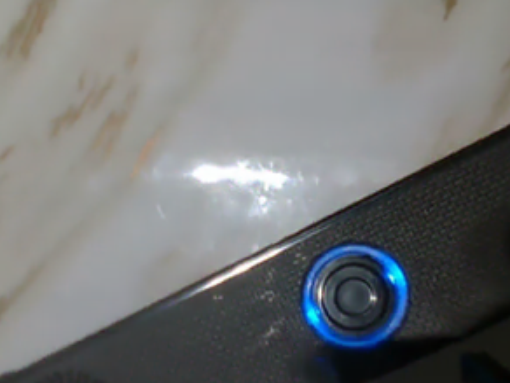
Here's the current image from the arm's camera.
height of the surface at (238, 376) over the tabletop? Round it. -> 2 inches
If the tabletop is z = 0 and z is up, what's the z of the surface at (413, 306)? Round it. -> 2 inches
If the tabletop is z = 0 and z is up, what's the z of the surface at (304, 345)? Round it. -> 2 inches
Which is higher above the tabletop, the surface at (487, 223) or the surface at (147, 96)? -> The surface at (487, 223)
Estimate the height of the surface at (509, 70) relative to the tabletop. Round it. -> 0 inches
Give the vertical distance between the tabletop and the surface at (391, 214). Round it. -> 2 inches
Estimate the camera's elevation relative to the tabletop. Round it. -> 13 inches
